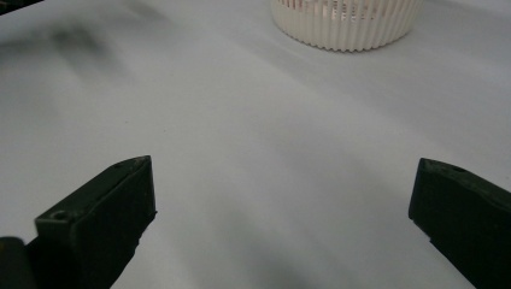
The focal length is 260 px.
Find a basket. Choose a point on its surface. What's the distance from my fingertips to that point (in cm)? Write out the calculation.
Where the fingertips would meet: at (275, 159), depth ~ 11.2 cm
Basket: at (346, 21), depth ~ 21.8 cm
Ahead = object depth - fingertip depth = 21.8 - 11.2 = 10.6 cm
Right of the fingertips ~ 6.7 cm
Down from the fingertips ~ -10.9 cm
Total distance = sqrt(ahead**2 + right**2 + down**2) = sqrt(10.6**2 + 6.7**2 + (-10.9)**2) = 16.6 cm
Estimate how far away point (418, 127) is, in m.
0.18
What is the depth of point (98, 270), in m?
0.06
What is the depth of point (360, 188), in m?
0.16
